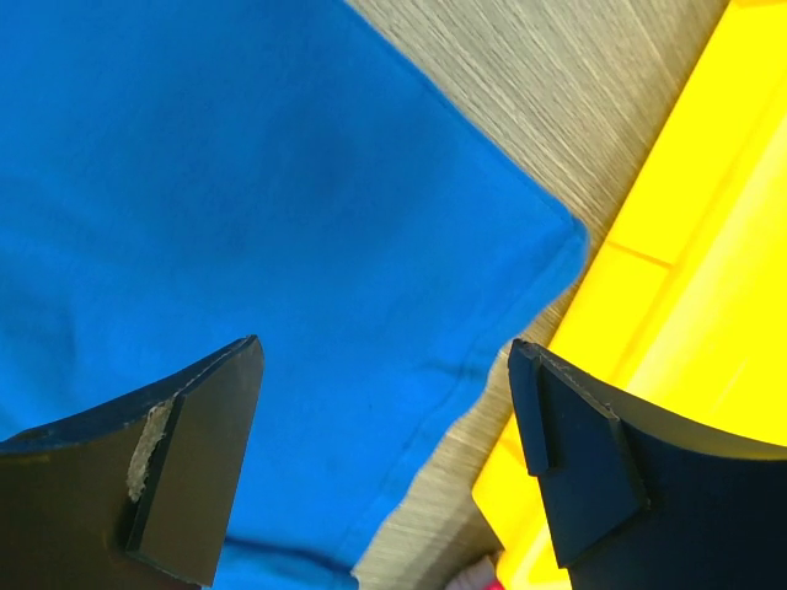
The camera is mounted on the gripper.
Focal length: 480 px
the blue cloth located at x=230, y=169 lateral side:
left
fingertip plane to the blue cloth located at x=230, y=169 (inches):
2
